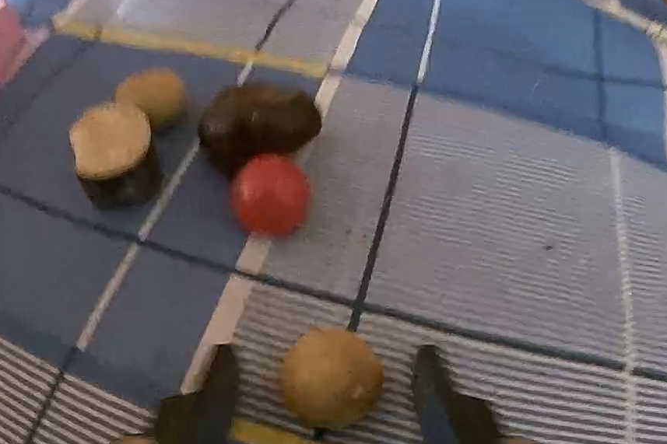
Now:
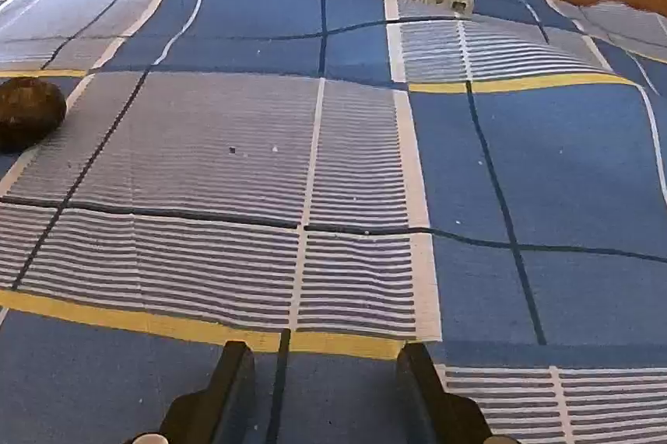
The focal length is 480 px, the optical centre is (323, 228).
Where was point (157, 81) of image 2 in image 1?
[428, 110]
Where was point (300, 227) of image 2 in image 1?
[627, 370]
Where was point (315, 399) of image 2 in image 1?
out of view
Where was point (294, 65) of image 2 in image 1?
[574, 115]
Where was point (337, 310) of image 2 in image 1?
out of view
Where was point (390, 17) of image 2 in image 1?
out of view
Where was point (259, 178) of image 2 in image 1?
[584, 298]
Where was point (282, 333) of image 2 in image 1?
out of view
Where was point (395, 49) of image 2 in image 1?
out of view
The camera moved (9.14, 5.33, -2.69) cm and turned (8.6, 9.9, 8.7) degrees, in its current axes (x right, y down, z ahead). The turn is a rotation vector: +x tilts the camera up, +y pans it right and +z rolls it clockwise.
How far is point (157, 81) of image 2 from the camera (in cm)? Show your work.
Match in image 1: (428, 110)
Lens distortion: too large to triangulate
Estimated depth ≈ 23.2 cm
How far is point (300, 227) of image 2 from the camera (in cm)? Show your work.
Match in image 1: (627, 370)
Lens distortion: too large to triangulate
Estimated depth ≈ 16.3 cm
